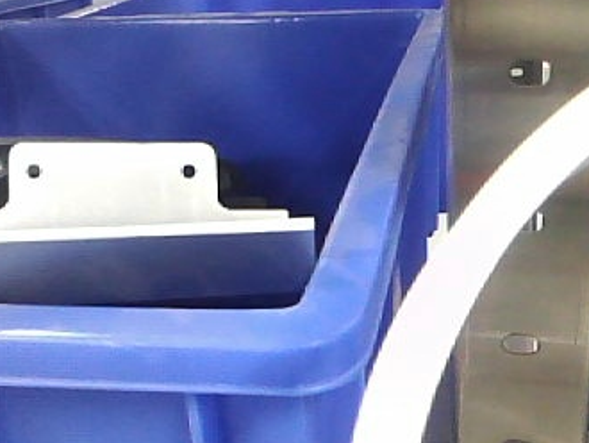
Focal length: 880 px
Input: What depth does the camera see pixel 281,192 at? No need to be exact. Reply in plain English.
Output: Pixel 281,192 is at a depth of 29 inches.
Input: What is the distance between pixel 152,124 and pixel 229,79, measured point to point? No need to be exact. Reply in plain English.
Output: The 3D distance between pixel 152,124 and pixel 229,79 comes to 3 inches.
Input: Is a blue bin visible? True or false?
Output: true
